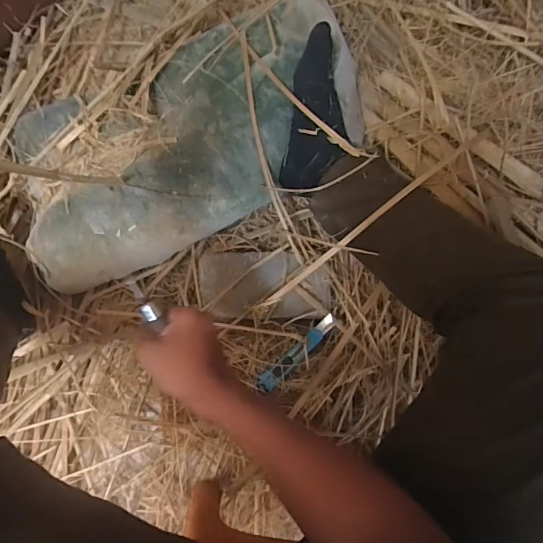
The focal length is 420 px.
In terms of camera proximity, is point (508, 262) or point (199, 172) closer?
point (508, 262)

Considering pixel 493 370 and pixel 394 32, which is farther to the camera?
pixel 394 32

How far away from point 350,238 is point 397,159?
7.59 inches

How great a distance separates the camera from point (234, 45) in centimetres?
66.3

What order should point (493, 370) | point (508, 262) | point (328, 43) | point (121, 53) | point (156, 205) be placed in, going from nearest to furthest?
point (493, 370) → point (508, 262) → point (328, 43) → point (156, 205) → point (121, 53)

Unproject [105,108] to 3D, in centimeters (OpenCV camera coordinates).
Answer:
(-27.4, -26.9, 70.1)

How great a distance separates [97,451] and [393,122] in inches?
27.73

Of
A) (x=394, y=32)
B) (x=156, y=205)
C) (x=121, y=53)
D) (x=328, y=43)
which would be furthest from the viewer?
(x=121, y=53)

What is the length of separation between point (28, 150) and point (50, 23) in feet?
1.108

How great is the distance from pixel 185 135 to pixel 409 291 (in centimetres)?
40.6

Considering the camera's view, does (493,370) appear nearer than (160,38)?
Yes

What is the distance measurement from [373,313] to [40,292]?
1.817 feet

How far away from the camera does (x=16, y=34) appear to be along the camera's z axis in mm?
817

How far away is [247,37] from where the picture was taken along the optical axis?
664 millimetres

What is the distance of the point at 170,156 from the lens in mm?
653

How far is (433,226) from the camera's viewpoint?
54.3 centimetres

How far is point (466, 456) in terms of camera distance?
0.396m

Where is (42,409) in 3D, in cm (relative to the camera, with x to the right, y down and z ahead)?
(-36.4, 22.1, 67.6)

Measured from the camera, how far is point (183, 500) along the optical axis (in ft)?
2.122

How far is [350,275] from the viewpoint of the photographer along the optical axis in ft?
2.188

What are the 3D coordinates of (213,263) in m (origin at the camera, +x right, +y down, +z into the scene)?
(-0.095, -0.013, 0.690)

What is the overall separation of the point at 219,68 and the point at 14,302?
1.646ft

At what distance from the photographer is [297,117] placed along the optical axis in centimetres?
65.2
